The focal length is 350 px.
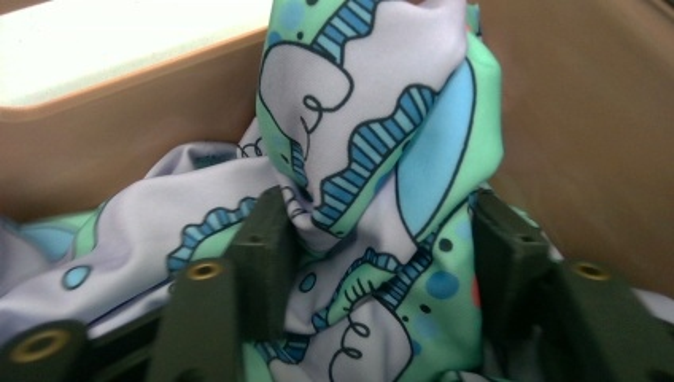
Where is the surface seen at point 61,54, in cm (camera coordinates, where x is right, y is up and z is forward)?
(-13.5, 6.7, 16.7)

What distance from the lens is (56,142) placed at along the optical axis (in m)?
0.095

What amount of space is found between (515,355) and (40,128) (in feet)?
0.418

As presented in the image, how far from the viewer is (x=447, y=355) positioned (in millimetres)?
75

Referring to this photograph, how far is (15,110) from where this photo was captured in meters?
0.084

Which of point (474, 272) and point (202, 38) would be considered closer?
point (474, 272)

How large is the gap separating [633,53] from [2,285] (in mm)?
157

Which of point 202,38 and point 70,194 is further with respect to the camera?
point 202,38

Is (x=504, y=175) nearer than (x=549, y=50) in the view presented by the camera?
No

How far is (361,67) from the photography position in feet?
0.204

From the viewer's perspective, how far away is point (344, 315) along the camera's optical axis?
7.9 cm

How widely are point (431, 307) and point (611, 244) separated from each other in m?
0.057

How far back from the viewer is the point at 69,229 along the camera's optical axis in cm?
9.9

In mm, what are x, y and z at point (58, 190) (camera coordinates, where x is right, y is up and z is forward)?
(-86, 0, 105)

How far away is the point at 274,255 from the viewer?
0.070 meters

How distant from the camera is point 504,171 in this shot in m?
0.116

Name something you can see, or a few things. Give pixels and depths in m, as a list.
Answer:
- crumpled patterned cloth [374,150]: 0.066 m

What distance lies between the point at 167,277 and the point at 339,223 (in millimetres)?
46
